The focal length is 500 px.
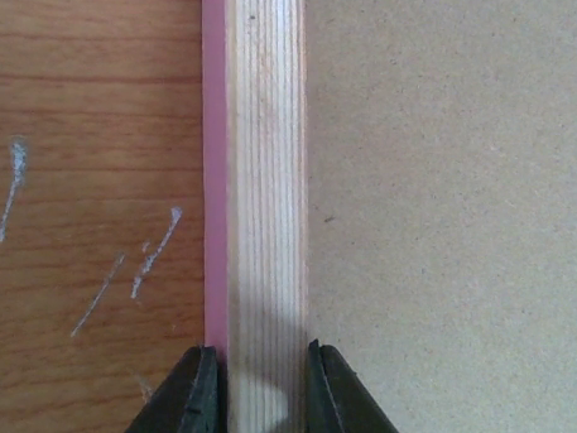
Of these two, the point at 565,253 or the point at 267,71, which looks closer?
the point at 267,71

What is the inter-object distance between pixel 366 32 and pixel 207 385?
0.09m

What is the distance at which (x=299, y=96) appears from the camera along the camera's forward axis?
0.09 m

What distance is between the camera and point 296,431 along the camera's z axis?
6.2cm

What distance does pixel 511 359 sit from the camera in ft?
0.43

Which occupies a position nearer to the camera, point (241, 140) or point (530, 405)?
point (241, 140)

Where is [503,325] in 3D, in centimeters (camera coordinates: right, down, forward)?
(5.4, 2.7, 13.0)

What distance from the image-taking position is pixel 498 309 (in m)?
0.13

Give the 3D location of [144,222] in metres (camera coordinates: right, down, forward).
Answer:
(-0.029, 0.001, 0.099)

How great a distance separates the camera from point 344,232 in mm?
112

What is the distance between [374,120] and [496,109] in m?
0.04

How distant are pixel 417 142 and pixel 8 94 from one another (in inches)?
3.53

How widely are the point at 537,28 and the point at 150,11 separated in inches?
4.01

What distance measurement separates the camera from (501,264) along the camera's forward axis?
130 millimetres

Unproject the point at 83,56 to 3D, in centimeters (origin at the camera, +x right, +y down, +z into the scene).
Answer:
(-4.1, -3.2, 9.4)

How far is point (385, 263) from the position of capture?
11.7 cm

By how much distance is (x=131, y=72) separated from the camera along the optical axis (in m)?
0.10

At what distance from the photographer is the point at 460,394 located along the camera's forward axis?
0.411ft

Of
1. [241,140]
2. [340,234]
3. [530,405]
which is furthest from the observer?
[530,405]

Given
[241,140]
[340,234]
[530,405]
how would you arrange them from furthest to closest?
[530,405], [340,234], [241,140]

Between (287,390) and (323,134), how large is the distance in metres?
0.06

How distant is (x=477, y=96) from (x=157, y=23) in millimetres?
81

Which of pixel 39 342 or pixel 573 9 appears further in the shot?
pixel 573 9
